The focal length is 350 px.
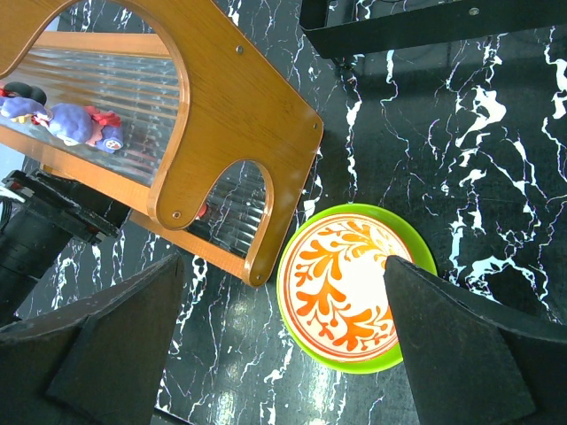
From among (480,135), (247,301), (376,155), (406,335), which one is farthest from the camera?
(247,301)

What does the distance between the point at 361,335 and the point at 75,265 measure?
0.486 meters

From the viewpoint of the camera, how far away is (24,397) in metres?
0.060

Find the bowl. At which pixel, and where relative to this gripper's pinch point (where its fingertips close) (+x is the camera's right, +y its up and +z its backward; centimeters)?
(341, 292), offset (5.1, -5.0, -16.7)

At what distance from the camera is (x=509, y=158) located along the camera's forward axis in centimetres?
28.6

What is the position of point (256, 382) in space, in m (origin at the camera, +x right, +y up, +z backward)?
(-0.032, -0.174, -0.360)

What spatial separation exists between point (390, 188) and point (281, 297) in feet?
0.478

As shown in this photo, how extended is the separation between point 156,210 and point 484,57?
0.312 meters

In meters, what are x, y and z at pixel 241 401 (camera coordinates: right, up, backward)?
(-0.048, -0.196, -0.365)

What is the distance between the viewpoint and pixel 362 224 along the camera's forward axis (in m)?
0.282

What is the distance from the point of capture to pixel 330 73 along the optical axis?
1.281 feet

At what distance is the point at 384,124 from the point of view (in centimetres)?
34.8

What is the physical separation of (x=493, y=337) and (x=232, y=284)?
350mm

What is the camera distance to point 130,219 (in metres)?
0.474

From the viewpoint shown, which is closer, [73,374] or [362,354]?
[73,374]

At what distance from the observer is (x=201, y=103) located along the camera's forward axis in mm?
234

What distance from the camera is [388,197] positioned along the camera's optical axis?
1.086 ft

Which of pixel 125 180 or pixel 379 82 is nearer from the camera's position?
pixel 125 180
